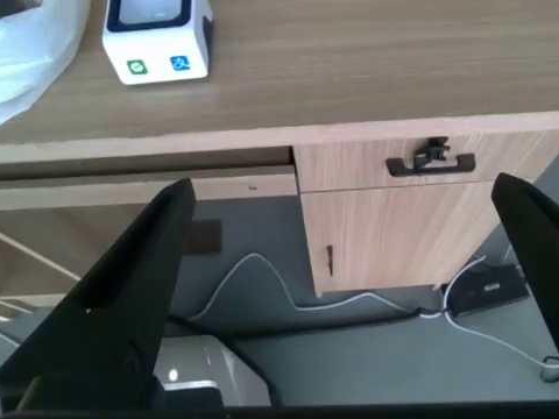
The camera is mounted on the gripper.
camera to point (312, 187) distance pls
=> 0.507 metres
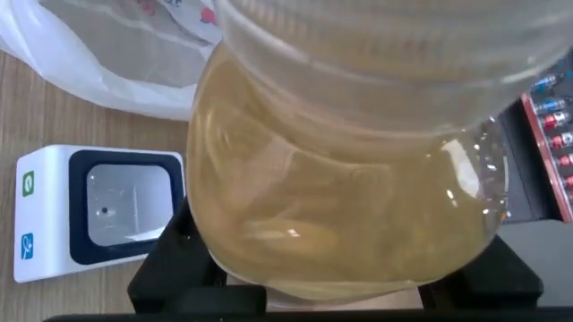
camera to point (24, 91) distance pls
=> 0.247 metres
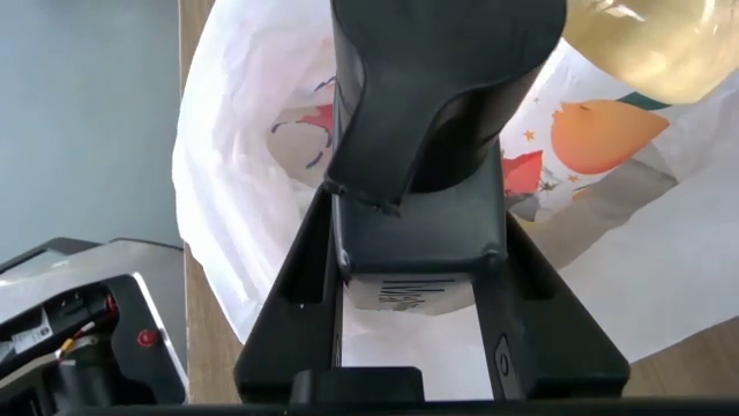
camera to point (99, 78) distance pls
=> 1.144 metres
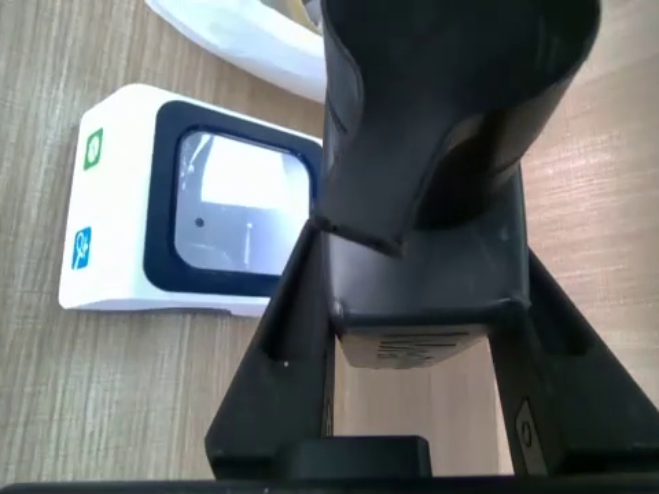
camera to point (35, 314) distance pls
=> 0.205 metres
